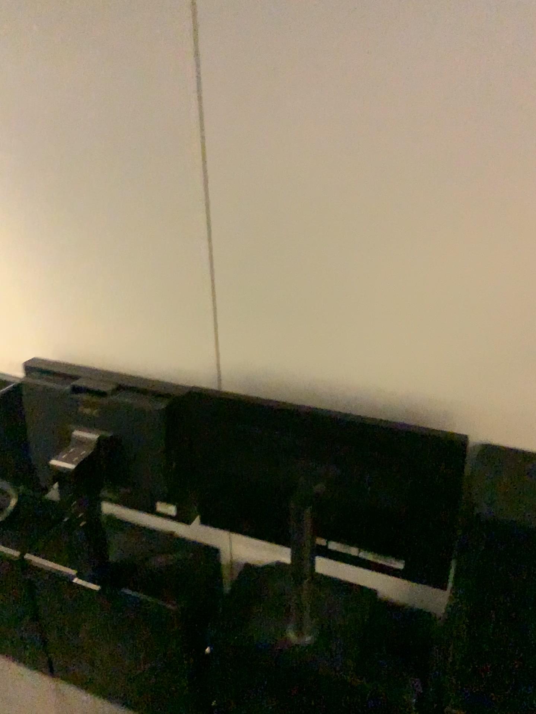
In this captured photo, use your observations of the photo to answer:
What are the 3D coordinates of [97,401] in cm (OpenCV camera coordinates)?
(-38, 12, 133)

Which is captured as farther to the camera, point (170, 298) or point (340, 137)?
point (170, 298)

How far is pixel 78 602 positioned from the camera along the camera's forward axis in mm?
1598

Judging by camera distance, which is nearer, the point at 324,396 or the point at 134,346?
the point at 324,396

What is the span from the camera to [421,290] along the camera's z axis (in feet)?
3.41

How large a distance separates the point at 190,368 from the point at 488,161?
73 centimetres

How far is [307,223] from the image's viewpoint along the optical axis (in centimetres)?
108

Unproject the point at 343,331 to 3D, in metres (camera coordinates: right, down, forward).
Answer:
(0.15, -0.03, 1.13)

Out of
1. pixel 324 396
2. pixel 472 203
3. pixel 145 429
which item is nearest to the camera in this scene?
pixel 472 203

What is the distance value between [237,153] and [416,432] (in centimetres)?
61

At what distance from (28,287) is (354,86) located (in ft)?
3.01

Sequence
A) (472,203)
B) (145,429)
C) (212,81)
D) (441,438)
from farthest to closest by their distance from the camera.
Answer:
(145,429) → (441,438) → (212,81) → (472,203)

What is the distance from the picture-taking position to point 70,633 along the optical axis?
1.68 meters

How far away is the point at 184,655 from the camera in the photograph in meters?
1.45

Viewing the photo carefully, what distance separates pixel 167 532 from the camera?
5.06ft

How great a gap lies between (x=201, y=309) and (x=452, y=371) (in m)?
0.52

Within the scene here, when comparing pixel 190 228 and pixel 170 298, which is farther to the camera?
pixel 170 298

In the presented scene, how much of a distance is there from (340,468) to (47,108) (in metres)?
0.93

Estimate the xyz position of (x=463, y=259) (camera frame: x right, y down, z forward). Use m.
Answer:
(0.33, -0.15, 0.99)

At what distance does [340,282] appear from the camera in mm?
1095

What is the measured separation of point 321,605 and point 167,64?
1.12 m

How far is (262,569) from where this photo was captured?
4.76 ft

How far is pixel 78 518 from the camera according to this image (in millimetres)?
1602
